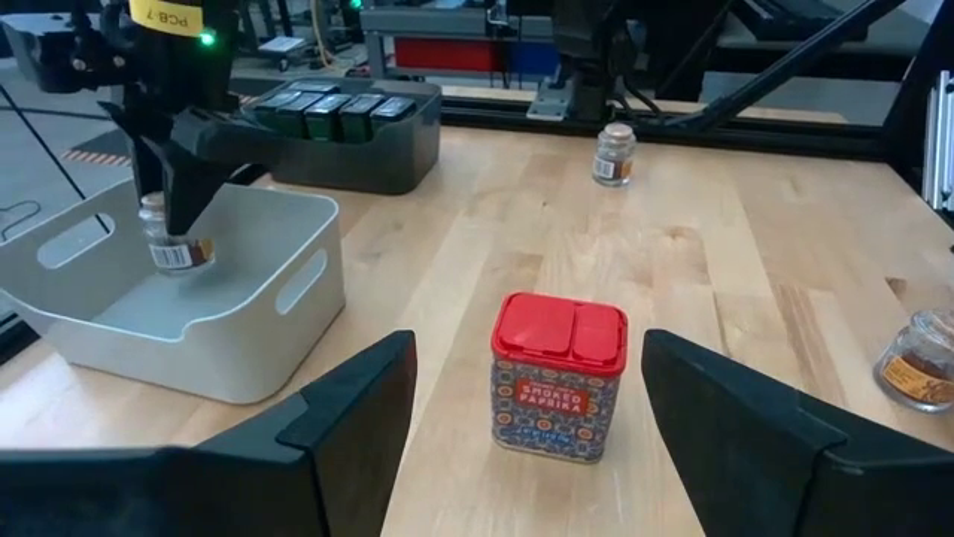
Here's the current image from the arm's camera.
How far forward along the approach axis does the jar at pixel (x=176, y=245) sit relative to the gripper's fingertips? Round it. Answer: Roughly 24 cm.
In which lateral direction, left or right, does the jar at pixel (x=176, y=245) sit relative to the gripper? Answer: Left.
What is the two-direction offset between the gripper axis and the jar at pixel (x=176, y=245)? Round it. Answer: Left 24 cm, then down 5 cm.
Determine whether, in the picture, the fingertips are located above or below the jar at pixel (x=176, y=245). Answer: Below.
